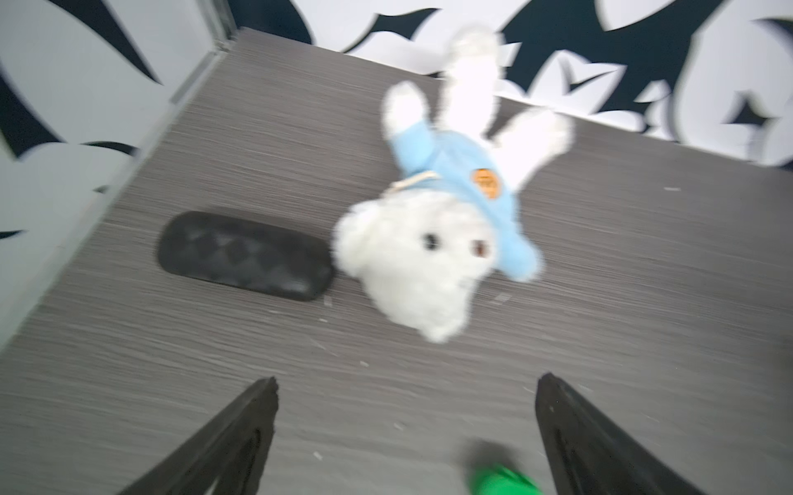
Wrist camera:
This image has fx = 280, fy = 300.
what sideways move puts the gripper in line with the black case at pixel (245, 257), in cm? left 14.4 cm
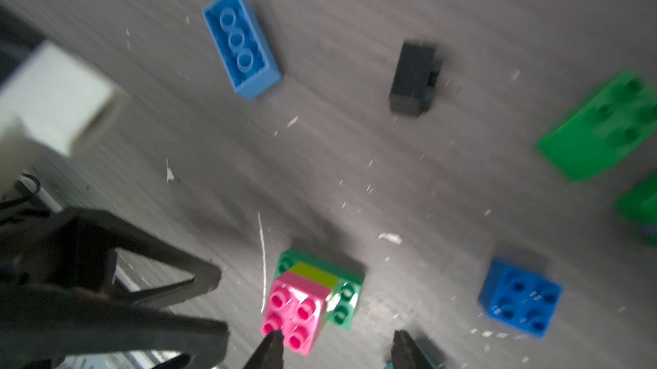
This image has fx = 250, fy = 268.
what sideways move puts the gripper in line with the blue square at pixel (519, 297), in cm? right 10.1 cm
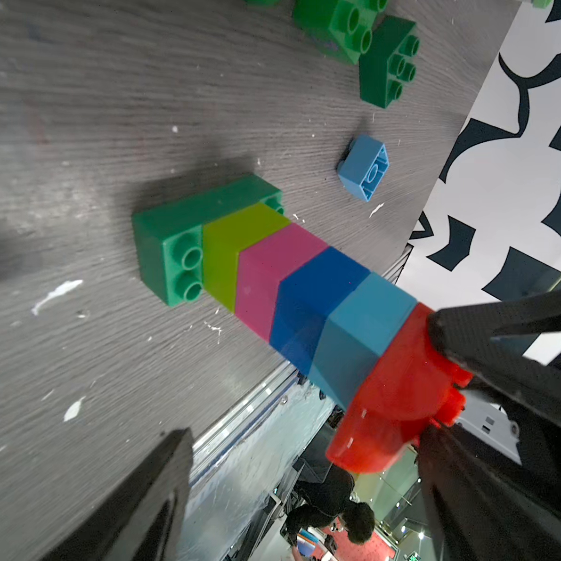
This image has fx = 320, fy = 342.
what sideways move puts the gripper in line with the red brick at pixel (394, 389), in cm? right 2.6 cm
